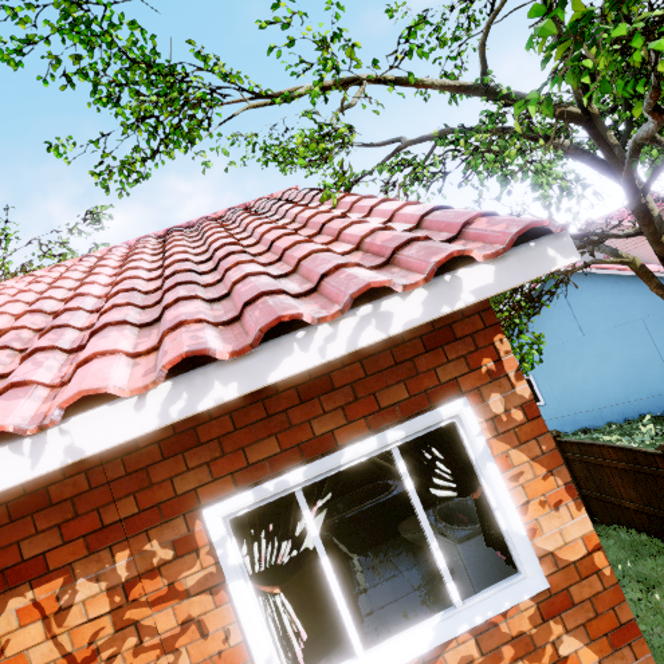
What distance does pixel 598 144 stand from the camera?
969 cm

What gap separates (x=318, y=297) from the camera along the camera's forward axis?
280cm

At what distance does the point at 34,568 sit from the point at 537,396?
67.8 ft

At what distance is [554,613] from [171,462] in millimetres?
2838

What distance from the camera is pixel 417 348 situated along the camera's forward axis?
10.6ft

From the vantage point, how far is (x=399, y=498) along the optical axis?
653cm

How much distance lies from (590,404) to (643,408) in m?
1.71

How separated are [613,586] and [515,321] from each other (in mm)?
8010

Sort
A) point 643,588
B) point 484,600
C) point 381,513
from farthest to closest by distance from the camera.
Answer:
1. point 643,588
2. point 381,513
3. point 484,600

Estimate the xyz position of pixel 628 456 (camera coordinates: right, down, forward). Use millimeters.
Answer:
(6601, 2798, 10237)

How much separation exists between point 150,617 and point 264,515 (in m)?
0.92

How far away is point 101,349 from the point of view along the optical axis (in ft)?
8.44

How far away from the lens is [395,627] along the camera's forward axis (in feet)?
14.5

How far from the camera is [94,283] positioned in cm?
468

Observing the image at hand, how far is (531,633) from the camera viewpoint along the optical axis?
3.06 meters

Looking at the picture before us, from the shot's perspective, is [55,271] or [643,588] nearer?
[55,271]

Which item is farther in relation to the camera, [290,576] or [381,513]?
[381,513]

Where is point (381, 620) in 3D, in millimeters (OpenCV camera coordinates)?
(506, 3043, 4604)

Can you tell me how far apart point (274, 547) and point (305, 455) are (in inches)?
26.6

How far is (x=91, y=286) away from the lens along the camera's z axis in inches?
178

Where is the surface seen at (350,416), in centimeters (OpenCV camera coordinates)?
(12, 60, 307)

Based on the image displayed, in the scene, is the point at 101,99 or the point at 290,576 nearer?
the point at 290,576

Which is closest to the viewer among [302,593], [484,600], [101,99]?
[484,600]
